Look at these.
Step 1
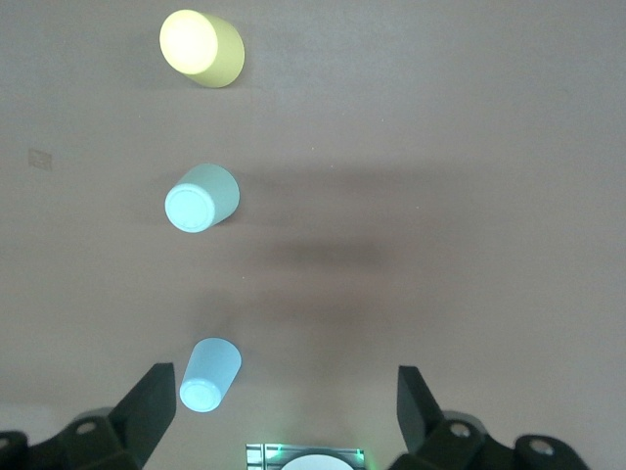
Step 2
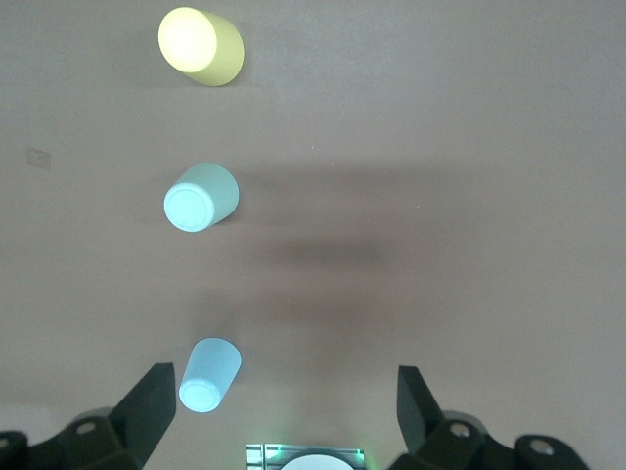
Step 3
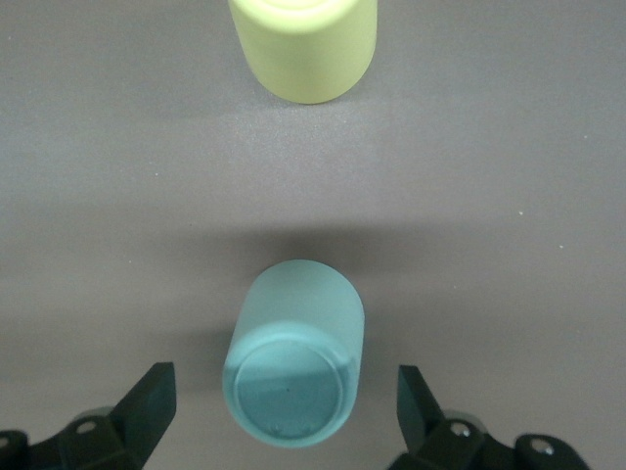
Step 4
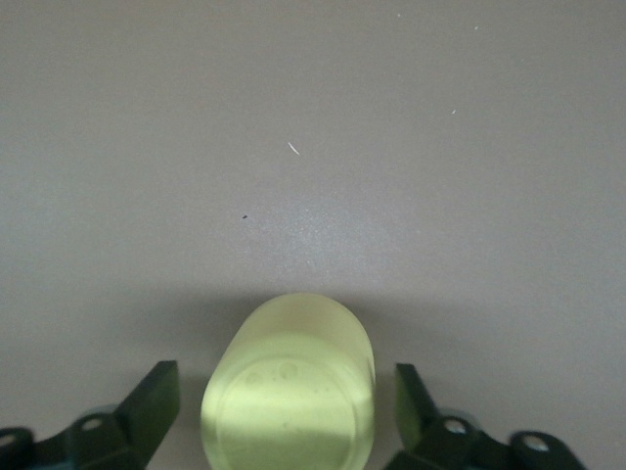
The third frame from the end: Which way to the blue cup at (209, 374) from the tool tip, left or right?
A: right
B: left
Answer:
B
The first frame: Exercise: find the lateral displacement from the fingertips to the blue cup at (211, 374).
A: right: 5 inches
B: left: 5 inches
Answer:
B
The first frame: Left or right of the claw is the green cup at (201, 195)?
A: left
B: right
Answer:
A
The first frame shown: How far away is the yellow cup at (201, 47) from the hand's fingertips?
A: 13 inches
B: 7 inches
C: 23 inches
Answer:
A
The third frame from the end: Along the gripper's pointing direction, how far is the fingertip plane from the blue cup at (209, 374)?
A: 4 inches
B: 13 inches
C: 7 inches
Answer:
B
